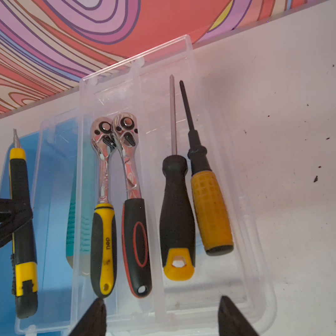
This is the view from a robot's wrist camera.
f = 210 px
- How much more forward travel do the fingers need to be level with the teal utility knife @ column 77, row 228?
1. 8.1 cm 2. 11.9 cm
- 1. 8.1 cm
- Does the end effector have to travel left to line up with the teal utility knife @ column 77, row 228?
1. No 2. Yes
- 2. Yes
